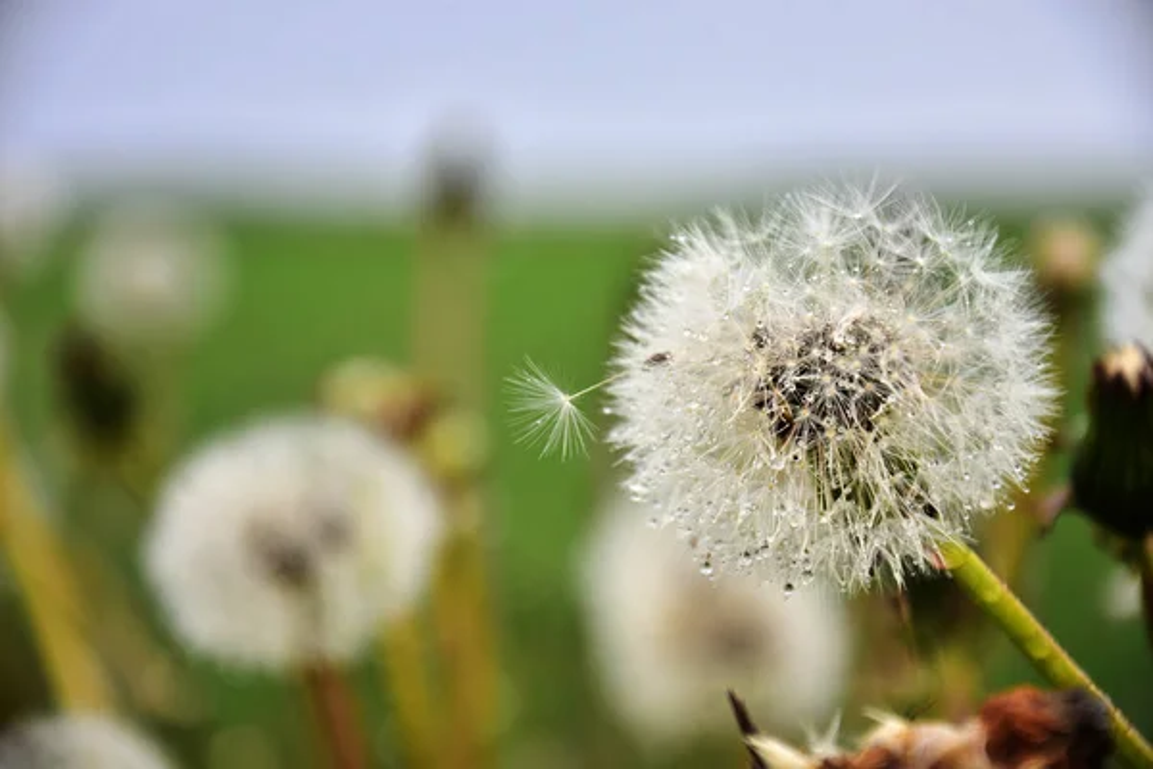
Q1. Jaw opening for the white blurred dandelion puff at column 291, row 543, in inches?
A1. Looks like 1.8 inches.

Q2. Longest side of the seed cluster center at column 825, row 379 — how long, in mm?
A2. Estimated 15 millimetres.

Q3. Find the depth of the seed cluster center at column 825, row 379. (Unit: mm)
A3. Roughly 179 millimetres.

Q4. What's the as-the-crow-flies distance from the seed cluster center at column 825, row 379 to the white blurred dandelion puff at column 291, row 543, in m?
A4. It's about 0.140 metres.

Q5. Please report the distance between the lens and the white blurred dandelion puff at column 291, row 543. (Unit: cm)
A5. Its depth is about 30.0 centimetres.

